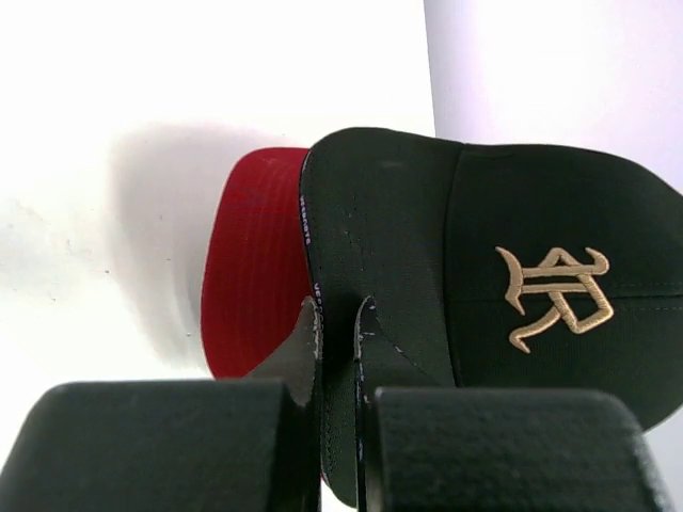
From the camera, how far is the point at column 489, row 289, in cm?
18.0 centimeters.
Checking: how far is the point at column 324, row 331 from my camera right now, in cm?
11.3 centimeters.
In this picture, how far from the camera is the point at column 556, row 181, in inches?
7.7 inches.
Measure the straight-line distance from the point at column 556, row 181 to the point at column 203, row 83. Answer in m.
0.222 meters.
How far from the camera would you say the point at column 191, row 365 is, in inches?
10.5 inches.
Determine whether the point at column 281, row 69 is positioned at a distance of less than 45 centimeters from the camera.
Yes.
